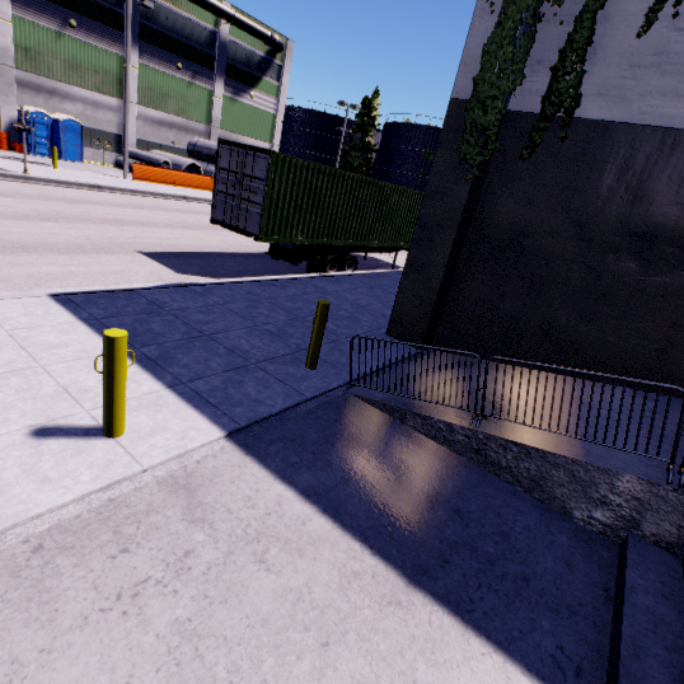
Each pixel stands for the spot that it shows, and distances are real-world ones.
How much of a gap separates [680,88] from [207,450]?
28.1ft

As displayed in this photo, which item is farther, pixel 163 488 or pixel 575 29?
pixel 575 29

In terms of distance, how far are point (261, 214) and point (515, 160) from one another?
6.57 m

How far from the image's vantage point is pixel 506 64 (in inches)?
271

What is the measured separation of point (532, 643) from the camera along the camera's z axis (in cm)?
328

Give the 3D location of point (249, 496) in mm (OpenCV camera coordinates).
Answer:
(-921, 1553, 4119)

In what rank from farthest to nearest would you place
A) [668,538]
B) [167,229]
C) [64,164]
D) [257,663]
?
[64,164] > [167,229] > [668,538] > [257,663]

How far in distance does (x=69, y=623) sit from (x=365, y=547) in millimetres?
2304

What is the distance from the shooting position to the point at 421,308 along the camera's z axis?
347 inches

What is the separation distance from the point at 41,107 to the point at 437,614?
3877cm

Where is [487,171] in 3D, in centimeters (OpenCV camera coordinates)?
(289, -339, 798)

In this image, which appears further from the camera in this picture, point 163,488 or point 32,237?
point 32,237

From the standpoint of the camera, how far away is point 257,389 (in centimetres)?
598

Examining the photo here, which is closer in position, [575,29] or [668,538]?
[668,538]

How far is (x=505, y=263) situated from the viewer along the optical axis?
8079 mm

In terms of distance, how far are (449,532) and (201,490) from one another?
2.57 metres

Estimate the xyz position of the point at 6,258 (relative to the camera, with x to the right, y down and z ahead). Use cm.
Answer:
(-761, -189, 949)

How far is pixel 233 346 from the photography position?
715cm

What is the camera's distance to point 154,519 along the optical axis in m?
3.65

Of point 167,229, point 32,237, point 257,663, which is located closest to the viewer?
point 257,663

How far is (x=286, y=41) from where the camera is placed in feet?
137

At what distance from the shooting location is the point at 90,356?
5.86 metres

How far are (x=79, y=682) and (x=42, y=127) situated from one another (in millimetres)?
35864
